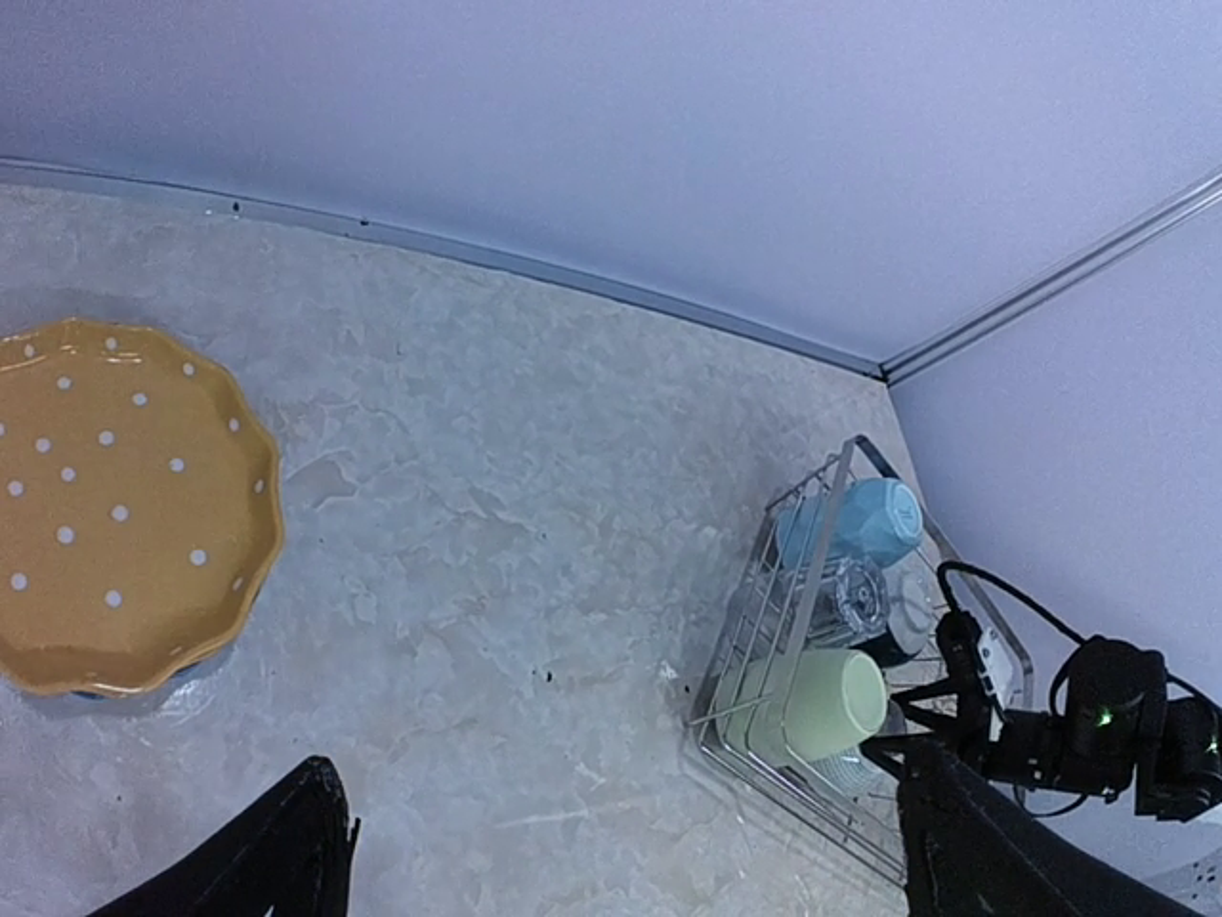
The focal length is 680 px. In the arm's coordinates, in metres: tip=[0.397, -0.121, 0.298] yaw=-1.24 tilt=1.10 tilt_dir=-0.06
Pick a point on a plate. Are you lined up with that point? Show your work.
Plate: pixel (142, 526)
Spot straight below the gripper: (286, 783)
Gap right in the image: about -0.097 m
Gap up in the image: about 0.103 m
Image right, in the arm's axes = (cos(yaw), sin(yaw)) = (cos(-1.24), sin(-1.24)) = (0.325, -0.946)
Image up, in the arm's axes = (-sin(yaw), cos(yaw)) = (0.946, 0.325)
Move = gap right * image right + gap up * image up = -0.097 * (0.325, -0.946) + 0.103 * (0.946, 0.325) = (0.066, 0.125) m
Goal = tip + move = (0.397, -0.121) + (0.066, 0.125) = (0.463, 0.004) m
Distance to move = sqrt(0.066^2 + 0.125^2) = 0.141 m
Lined up (within 0.02 m)? 0.141 >= 0.02, so no
